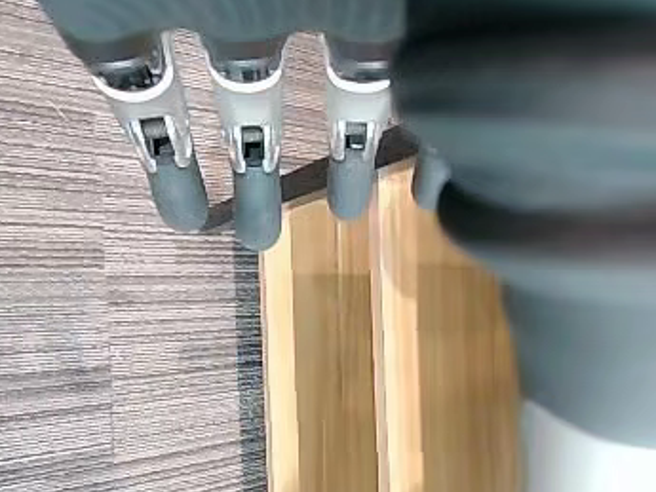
How do the surface at (434, 418) and the surface at (88, 200) compare, which is closer to the camera?
Answer: The closer one is the surface at (434, 418).
Between the surface at (88, 200) and the surface at (434, 418), how far is it? Report lengths in cm.
Answer: Just about 36.8 centimetres.
Say the depth of the surface at (105, 209). Report lengths in cm.
Answer: That's 53.7 centimetres.
Tell me the distance from the camera to the surface at (310, 489). Report lengths in cm.
Answer: Maybe 52.6 centimetres.
distance the surface at (310, 489) and the surface at (59, 454)
Report lengths in cm.
Answer: ~23.8 centimetres
How far off is the surface at (111, 2) from whoever took this picture? Report lengths in cm.
Answer: That's 7.6 centimetres.
Which is the more faraway one, the surface at (59, 454) or the surface at (451, 375)?
Answer: The surface at (59, 454) sits farther back.
Q: distance between the surface at (451, 375) and the surface at (111, 2)? Report lengths in cm.
Answer: 35.2 centimetres or so.
